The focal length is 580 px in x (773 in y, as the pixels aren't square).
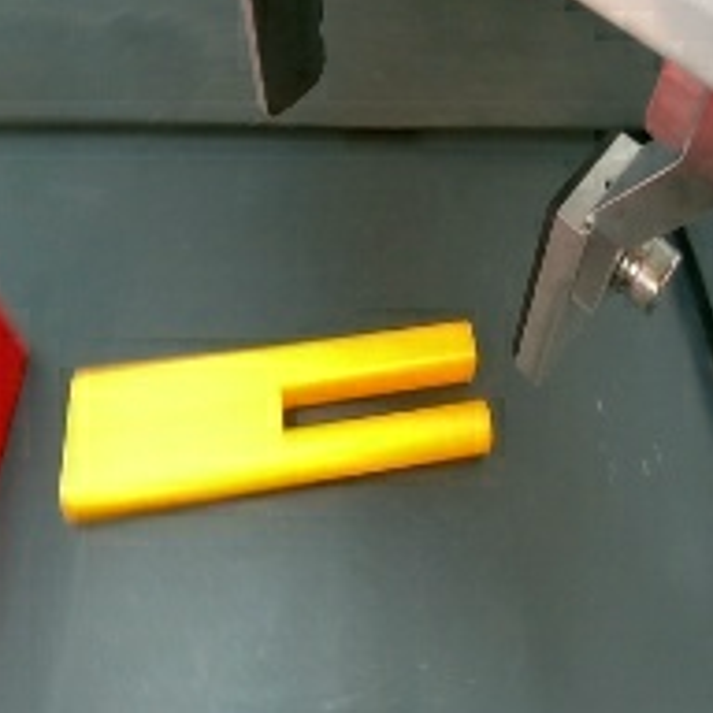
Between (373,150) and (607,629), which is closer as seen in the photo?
(607,629)

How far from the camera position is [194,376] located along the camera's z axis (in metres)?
0.21

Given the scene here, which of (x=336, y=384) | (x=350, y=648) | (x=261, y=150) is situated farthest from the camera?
(x=261, y=150)

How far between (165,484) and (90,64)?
0.529ft

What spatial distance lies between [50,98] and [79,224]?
0.05 m

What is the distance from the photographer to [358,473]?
0.715 ft

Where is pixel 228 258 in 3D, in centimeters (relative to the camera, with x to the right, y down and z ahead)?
(-5.6, -3.3, 25.5)

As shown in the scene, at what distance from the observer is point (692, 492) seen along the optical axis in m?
0.22

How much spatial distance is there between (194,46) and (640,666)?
0.26 m

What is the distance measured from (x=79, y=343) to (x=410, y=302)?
136 millimetres

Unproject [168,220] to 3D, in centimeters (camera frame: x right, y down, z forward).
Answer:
(-8.5, -4.6, 26.2)

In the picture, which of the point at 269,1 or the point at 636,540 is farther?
the point at 636,540

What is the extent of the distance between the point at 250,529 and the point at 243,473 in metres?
0.02

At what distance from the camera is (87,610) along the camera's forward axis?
198mm

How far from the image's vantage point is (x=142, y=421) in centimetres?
20.8

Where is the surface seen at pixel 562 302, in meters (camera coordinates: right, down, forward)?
(0.041, -0.008, 0.114)

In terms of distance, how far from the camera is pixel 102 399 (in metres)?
0.21

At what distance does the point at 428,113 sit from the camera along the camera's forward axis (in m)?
0.28

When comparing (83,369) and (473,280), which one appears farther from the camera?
(473,280)

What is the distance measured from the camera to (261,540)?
0.683 feet

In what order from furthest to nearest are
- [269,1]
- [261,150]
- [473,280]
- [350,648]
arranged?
[261,150] → [473,280] → [350,648] → [269,1]

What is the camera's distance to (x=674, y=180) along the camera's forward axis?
0.09 metres

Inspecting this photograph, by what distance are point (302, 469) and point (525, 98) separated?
6.87 inches
